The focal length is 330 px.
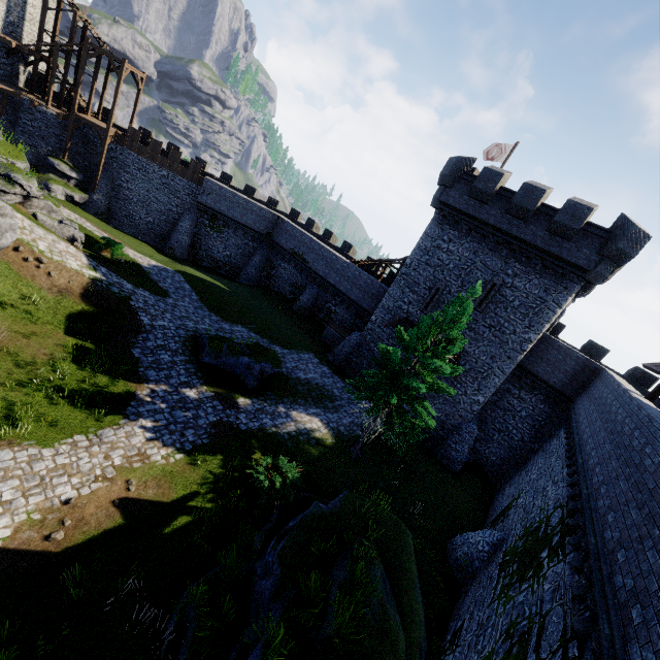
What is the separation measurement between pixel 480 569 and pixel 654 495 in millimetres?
10385

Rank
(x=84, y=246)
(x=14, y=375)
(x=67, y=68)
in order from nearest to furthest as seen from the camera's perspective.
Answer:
(x=14, y=375) < (x=84, y=246) < (x=67, y=68)

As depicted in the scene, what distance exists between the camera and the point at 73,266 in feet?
54.2

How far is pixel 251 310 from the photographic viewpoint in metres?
27.3

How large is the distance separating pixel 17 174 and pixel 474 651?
27661 mm

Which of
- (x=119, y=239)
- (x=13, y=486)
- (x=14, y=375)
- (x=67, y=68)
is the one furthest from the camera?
(x=67, y=68)

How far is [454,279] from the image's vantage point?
22.1 metres

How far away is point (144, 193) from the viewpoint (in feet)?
111

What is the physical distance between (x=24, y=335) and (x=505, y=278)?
24.6m

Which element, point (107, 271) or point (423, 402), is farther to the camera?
point (107, 271)

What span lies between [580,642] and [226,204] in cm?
3745

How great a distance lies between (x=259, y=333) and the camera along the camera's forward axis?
24.5 meters

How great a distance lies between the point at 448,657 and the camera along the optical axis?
10695 mm

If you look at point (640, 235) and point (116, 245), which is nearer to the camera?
point (640, 235)

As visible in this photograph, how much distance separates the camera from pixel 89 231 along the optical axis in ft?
82.7

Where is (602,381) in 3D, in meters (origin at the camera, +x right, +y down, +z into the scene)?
(14.32, 2.68, 17.33)

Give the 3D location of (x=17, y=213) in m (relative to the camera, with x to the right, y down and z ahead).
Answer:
(-15.22, -5.64, 16.05)

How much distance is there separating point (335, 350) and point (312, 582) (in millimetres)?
19432

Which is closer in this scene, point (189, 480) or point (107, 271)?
point (189, 480)

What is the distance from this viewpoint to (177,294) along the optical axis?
2341cm

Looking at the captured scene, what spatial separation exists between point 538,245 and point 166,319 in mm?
21920

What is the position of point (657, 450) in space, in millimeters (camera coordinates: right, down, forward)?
(7666, 2813, 7727)

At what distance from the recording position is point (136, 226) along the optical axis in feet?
115
